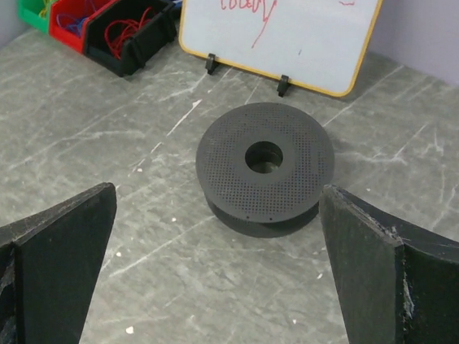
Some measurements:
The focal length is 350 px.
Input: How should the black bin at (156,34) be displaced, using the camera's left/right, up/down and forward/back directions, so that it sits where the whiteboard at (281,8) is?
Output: right by 23.7 cm; up by 0.9 cm; back by 11.2 cm
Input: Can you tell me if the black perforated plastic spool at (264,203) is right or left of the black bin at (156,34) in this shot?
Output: right
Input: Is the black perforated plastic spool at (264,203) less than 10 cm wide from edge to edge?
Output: no
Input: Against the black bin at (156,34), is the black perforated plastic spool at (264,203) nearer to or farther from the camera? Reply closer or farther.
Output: closer
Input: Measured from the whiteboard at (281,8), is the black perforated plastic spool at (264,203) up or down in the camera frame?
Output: down
